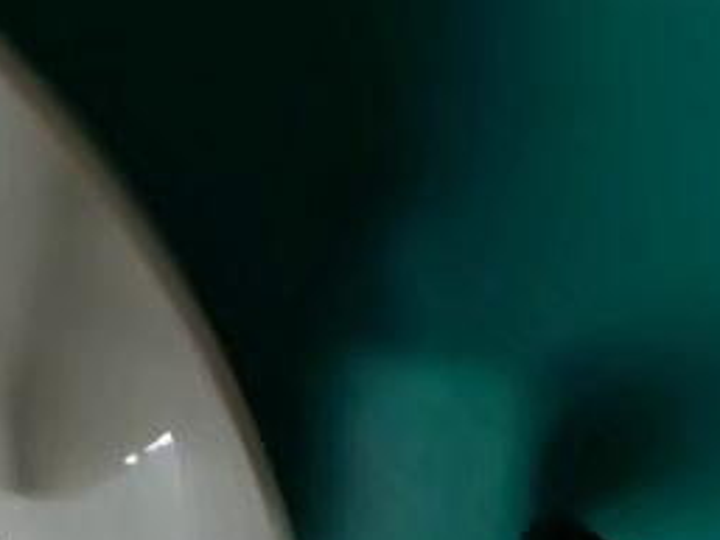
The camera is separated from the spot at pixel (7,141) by 83 millimeters.
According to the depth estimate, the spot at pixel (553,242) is 94 millimeters from the camera.
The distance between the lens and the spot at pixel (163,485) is 98 millimeters.
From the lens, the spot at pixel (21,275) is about 88 millimeters away.
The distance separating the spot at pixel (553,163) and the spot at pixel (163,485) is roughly 53 millimeters.
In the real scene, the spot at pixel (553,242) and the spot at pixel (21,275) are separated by 54 millimeters, point to point.
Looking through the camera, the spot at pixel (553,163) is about 91 millimeters away.
